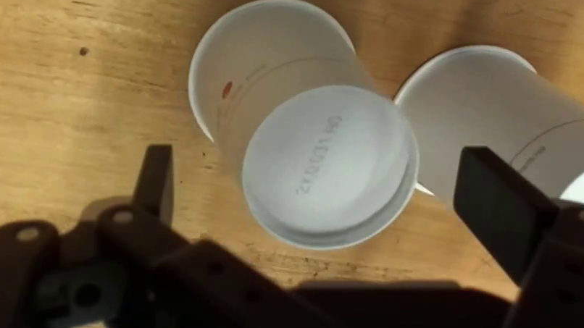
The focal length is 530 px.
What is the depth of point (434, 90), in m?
0.27
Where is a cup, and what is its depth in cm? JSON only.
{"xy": [312, 137], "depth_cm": 17.9}
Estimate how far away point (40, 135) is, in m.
0.28
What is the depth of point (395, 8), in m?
0.27
